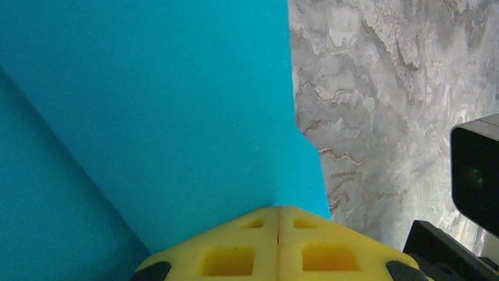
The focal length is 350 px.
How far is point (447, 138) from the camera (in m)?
0.286
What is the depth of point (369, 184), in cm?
16.7
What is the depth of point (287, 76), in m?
0.101
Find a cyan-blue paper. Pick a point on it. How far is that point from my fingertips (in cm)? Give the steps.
Where the fingertips would meet: at (275, 226), depth: about 9.3 cm
Cyan-blue paper: at (146, 48), depth: about 6.5 cm
Ahead = object depth - fingertip depth = 6.5 - 9.3 = -2.8 cm
Right of the fingertips: about -2.5 cm
Down from the fingertips: about -4.4 cm
Straight-line distance = sqrt(ahead^2 + right^2 + down^2) = sqrt((-2.8)^2 + (-2.5)^2 + (-4.4)^2) = 5.8 cm
